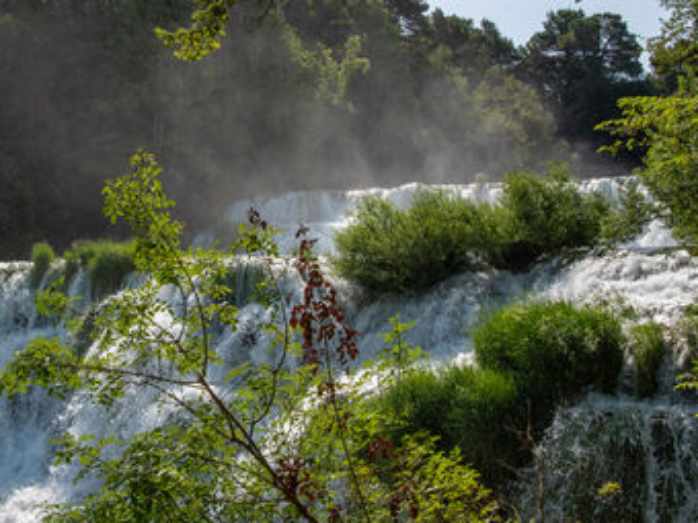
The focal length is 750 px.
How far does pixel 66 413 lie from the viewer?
1015 cm

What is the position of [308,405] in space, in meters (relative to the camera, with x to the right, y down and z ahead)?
(-0.16, 0.55, 2.94)

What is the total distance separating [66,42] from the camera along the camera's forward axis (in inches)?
1040

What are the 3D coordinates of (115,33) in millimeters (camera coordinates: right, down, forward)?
(-8490, -8343, 26413)

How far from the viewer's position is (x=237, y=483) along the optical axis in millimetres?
2650

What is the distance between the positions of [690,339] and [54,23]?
1007 inches

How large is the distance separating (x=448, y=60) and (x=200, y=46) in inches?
1655

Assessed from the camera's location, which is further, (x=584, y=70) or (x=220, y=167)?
(x=584, y=70)

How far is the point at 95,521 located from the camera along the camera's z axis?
2.11 m

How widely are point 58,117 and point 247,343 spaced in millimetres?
19614

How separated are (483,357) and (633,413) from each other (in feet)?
4.72

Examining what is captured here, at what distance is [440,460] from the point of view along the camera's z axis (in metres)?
2.67

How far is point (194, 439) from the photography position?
7.51ft

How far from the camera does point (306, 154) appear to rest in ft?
102

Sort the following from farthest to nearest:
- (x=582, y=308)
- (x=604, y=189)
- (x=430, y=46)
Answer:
(x=430, y=46) → (x=604, y=189) → (x=582, y=308)

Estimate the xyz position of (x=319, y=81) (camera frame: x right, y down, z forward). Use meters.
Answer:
(-1.25, -7.37, 30.64)

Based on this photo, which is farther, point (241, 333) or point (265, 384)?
point (241, 333)

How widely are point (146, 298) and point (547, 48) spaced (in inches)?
2126

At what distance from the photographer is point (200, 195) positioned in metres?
27.8

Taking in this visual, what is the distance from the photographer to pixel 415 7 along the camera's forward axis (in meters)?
48.8

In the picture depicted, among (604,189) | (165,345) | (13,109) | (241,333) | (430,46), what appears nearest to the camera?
(165,345)

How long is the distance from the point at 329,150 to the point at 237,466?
30.4m

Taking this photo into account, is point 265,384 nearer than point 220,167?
Yes
